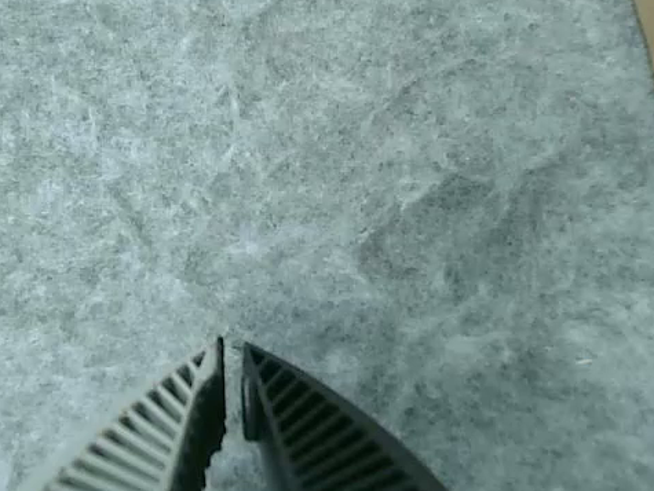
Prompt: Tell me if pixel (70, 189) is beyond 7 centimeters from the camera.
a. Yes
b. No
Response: a.

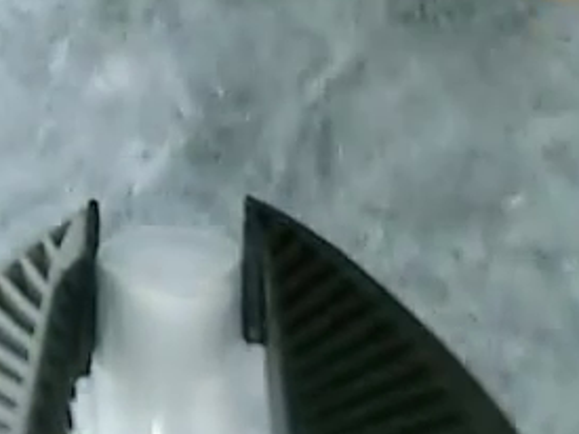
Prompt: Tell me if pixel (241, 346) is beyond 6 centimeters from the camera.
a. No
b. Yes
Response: b.

